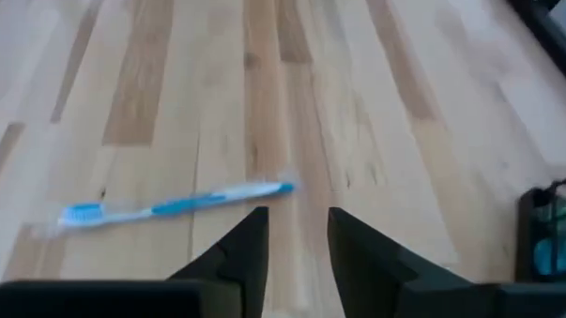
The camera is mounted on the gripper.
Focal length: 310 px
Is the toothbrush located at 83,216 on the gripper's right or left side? left
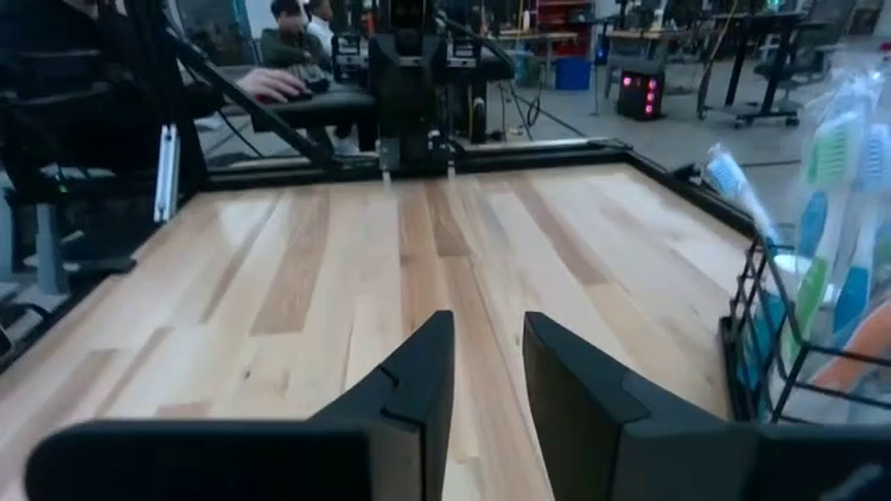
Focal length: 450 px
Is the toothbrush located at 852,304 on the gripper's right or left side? right
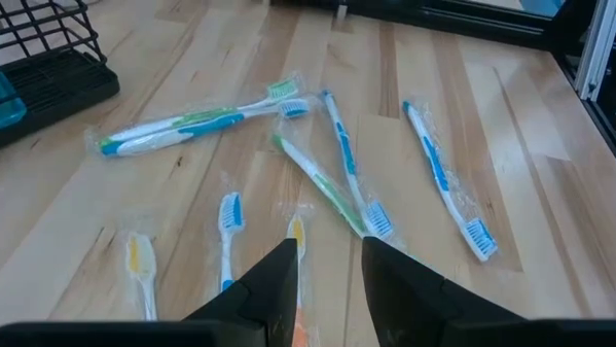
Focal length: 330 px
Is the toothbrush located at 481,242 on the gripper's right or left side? right
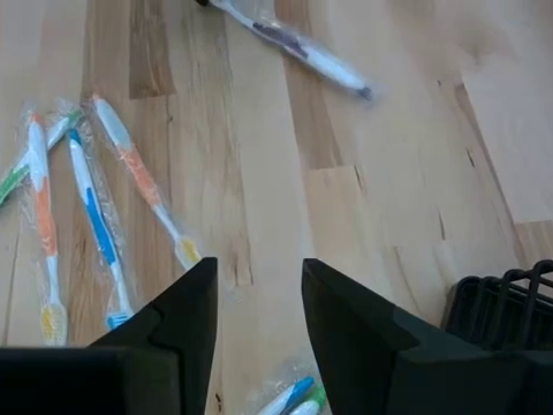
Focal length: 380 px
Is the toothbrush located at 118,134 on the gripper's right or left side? left
